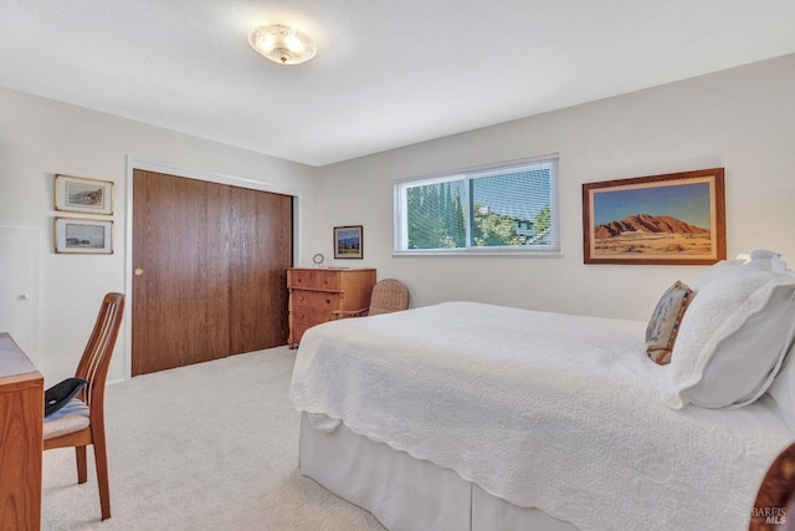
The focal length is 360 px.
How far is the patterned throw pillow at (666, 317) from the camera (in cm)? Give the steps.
Endpoints: (681, 281), (651, 360)
Physical size: about 32.9 cm
Size in pixels = sqrt((681 - 651)^2 + (360 - 281)^2) = 85 px
Distance = focal length * physical size / size in pixels = 360 * 32.9 / 85 = 139.3 cm
